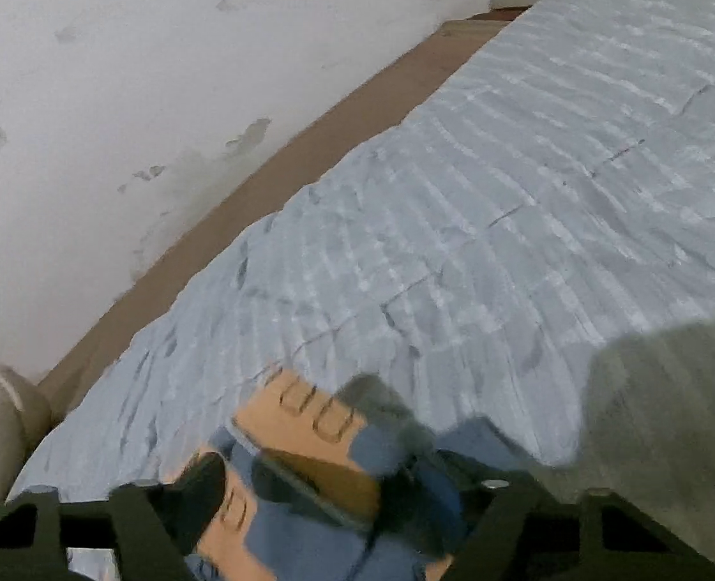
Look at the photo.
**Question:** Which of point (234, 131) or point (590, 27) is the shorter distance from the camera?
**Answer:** point (590, 27)

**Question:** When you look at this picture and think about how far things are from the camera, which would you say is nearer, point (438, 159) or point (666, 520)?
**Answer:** point (666, 520)

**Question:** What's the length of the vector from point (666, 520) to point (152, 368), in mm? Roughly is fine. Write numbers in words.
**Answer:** four hundred ninety-one millimetres

